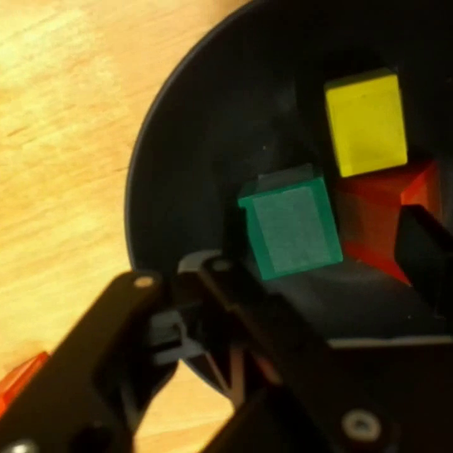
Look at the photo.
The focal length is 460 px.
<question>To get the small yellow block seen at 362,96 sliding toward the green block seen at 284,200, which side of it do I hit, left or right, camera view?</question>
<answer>right</answer>
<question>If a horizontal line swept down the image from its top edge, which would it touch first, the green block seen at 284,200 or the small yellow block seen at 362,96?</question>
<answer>the small yellow block</answer>
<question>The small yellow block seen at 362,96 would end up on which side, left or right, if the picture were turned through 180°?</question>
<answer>left</answer>
